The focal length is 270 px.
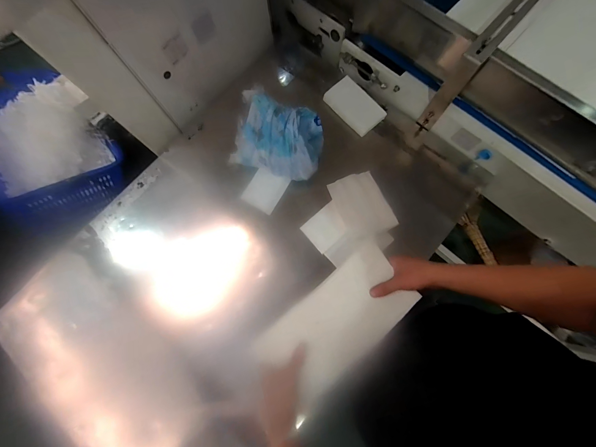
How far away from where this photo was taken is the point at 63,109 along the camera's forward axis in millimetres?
1079

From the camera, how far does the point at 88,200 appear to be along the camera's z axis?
1231 millimetres

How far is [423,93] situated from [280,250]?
0.53m

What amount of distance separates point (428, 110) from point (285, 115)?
0.36m

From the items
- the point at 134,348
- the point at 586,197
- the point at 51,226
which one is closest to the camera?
the point at 586,197

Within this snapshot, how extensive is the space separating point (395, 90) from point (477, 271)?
1.627 ft

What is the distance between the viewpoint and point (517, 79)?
0.52 m

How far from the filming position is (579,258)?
2.260ft

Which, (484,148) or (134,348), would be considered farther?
(134,348)

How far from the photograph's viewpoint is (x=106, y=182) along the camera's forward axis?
1.25 metres

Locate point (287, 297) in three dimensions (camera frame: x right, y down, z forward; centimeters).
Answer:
(-2.5, 17.0, 61.5)

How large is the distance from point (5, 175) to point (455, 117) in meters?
1.87

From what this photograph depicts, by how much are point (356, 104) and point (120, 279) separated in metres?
0.78

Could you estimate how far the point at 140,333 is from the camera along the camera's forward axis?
70.0 centimetres

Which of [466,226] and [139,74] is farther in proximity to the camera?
[466,226]

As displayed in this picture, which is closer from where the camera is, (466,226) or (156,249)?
(156,249)

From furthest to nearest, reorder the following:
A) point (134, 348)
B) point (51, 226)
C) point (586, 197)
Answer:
1. point (51, 226)
2. point (134, 348)
3. point (586, 197)

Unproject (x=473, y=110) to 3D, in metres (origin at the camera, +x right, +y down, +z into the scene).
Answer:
(0.408, -0.263, 0.624)

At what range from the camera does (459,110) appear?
63.4cm

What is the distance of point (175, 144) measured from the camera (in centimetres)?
78.3

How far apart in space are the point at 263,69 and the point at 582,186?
0.85 metres

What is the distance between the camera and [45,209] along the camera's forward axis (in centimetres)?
115.9

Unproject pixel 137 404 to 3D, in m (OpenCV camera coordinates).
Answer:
(-0.395, 0.446, 0.661)
